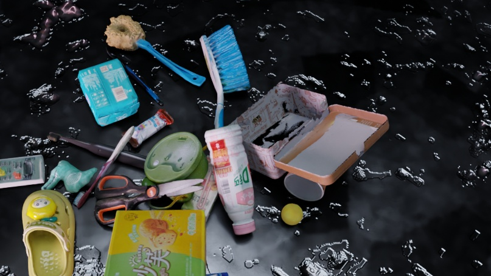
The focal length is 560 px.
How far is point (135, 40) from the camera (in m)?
1.176
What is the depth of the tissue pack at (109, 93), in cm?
113.4
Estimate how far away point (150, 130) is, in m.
1.102
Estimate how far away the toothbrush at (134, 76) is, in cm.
118.1
